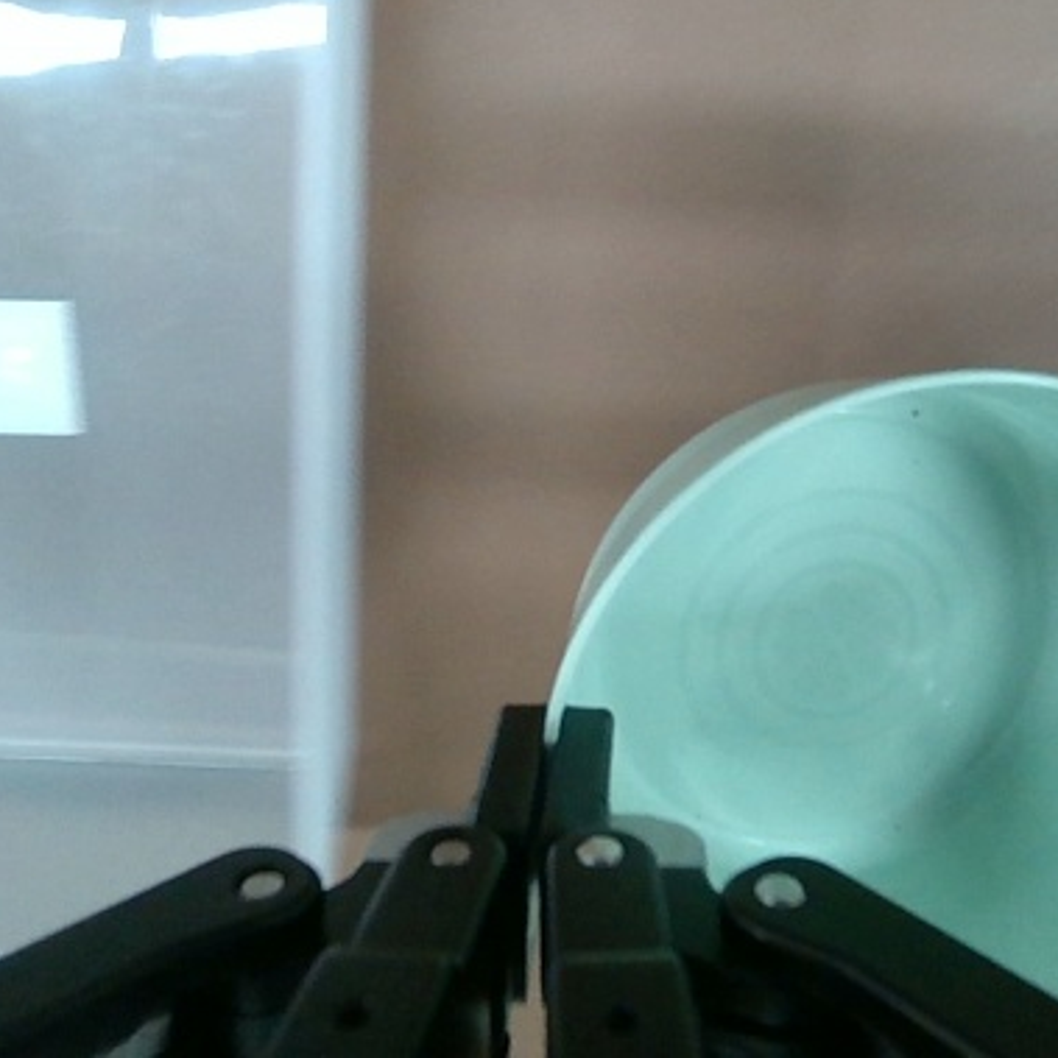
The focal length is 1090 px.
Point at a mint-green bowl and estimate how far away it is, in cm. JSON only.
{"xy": [950, 637], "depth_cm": 21.9}
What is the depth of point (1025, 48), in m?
0.348
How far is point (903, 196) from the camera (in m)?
0.359
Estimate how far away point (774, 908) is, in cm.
10.7
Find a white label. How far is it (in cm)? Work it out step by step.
Location: (12, 344)
Endpoints: (11, 301), (22, 435)
Size in the image = √((22 - 11)² + (435 - 301)²) = 134 px
Physical size ≈ 4.5 cm
Distance = focal length × physical size / size in the image = 1090 × 4.5 / 134 = 36.6 cm
